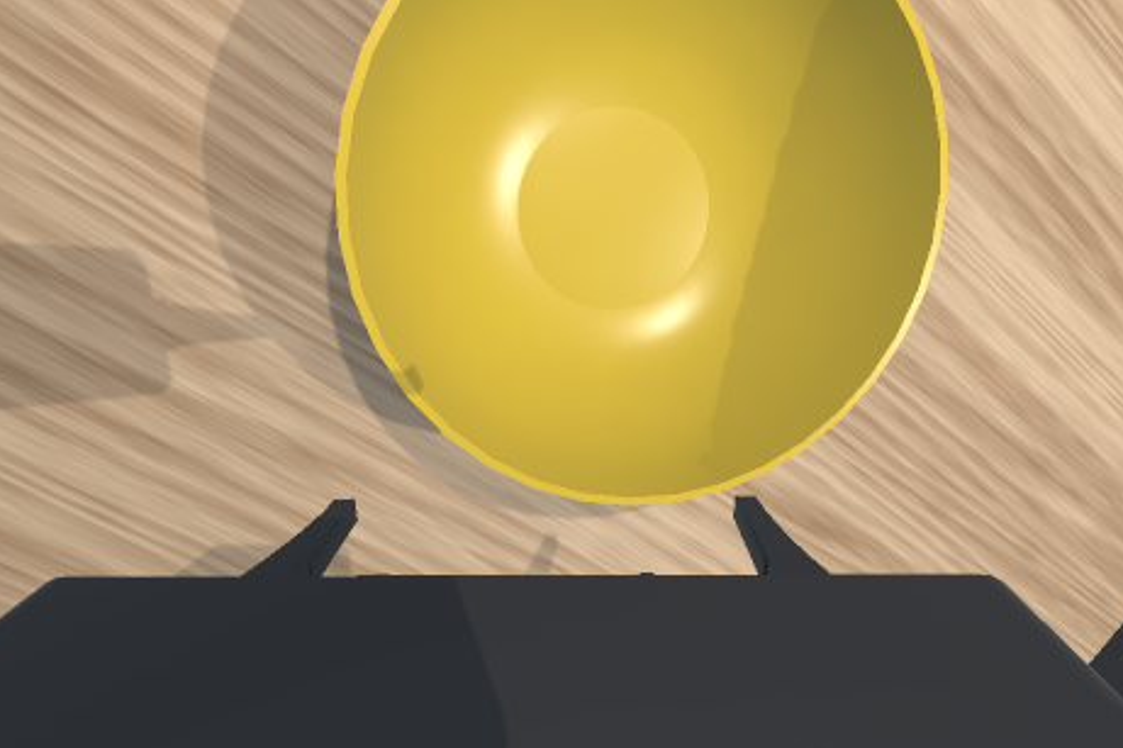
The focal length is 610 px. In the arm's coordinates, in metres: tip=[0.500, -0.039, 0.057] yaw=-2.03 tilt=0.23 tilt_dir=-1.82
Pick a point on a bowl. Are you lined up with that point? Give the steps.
Bowl: at (641, 181)
Spot straight below the gripper: (499, 377)
Offset right in the image ≈ 0.063 m
Offset up in the image ≈ 0.071 m
Image right, in the arm's axes = (cos(yaw), sin(yaw)) = (cos(-2.03), sin(-2.03)) = (-0.443, -0.896)
Image up, in the arm's axes = (-sin(yaw), cos(yaw)) = (0.896, -0.443)
Move = offset right · image right + offset up · image up = 0.063 · (-0.443, -0.896) + 0.071 · (0.896, -0.443) = (0.036, -0.088) m
New position = tip + move = (0.500, -0.039) + (0.036, -0.088) = (0.536, -0.127) m
Distance to move = √(0.036² + (-0.088)²) = 0.095 m
Lined up (within 0.02 m)? 0.095 ≥ 0.02, so no
